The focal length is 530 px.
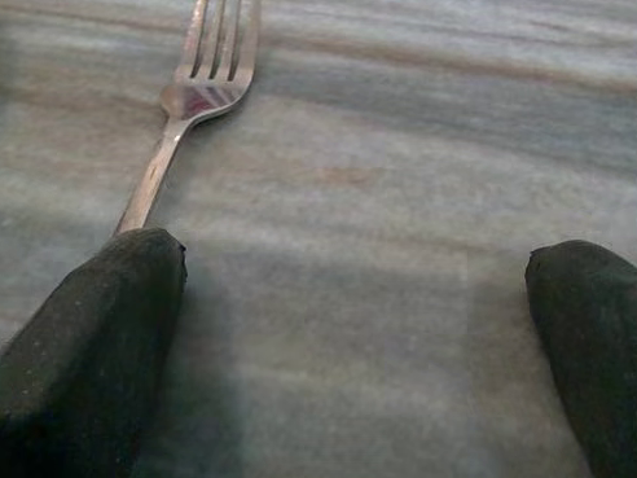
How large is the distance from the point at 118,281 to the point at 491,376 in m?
0.06

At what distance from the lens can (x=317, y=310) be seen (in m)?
0.10

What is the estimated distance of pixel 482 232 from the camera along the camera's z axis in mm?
113

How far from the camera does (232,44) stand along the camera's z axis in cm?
16.2

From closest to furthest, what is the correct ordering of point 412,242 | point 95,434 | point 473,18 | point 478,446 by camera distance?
point 95,434
point 478,446
point 412,242
point 473,18

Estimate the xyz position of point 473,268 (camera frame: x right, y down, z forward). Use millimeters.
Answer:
(31, 6, 107)

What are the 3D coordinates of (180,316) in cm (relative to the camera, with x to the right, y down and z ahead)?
(-2.6, 1.5, 10.0)

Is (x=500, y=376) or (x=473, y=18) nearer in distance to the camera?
(x=500, y=376)

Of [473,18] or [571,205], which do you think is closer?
[571,205]

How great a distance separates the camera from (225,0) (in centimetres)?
18.1

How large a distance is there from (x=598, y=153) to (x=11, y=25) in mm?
183

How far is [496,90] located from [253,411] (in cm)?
10.8

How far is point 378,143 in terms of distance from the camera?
13.2 centimetres

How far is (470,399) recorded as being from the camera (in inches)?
3.55

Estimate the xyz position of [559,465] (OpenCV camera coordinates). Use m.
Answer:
(0.037, 0.035, 0.083)

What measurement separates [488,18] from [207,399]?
0.15m

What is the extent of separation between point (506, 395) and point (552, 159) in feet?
0.21

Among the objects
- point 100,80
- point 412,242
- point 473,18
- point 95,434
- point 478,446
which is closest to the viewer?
point 95,434

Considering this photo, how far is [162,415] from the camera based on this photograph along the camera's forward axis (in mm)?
88

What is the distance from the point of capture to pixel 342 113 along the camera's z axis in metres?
0.14

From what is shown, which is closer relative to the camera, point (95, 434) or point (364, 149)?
point (95, 434)

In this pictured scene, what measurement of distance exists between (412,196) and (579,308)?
0.05 meters

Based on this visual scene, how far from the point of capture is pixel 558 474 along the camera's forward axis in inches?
3.24
